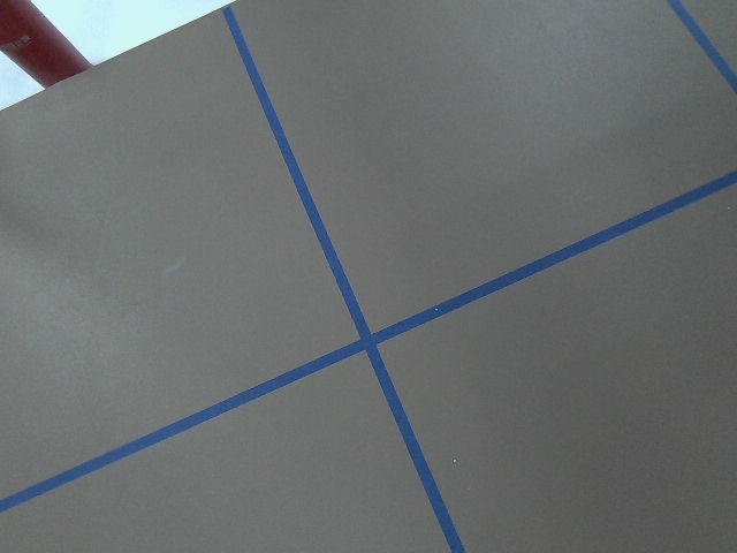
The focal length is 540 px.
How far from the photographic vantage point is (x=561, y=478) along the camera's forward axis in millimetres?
422

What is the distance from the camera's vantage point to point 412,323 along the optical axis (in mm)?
466

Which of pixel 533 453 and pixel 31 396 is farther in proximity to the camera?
pixel 31 396

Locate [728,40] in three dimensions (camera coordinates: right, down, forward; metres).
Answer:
(0.335, -0.223, 0.495)

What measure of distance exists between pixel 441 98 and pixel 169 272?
30.7cm

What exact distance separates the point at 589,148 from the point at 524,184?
0.223 feet

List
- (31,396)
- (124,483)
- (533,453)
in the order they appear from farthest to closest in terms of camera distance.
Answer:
(31,396), (124,483), (533,453)

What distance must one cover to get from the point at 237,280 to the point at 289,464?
17.0 cm

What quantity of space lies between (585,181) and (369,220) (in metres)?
0.197

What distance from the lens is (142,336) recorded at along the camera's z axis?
0.492 meters

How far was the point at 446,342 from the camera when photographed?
18.04 inches

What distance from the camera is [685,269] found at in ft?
1.474

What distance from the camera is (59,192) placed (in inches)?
21.31

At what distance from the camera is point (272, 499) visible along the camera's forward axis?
0.443m

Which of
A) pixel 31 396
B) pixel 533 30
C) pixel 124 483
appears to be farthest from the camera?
pixel 533 30

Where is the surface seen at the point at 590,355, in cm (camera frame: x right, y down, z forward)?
(18.2, 6.2, 44.1)

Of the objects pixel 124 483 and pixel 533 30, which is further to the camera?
pixel 533 30

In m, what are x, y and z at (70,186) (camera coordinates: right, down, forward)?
(-0.302, -0.095, 0.542)

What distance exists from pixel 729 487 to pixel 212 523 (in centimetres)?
40.9

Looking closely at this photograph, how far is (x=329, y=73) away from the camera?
53.8 centimetres

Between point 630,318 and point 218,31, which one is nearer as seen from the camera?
point 630,318

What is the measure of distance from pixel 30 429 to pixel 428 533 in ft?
1.197

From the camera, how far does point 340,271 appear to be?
0.485m
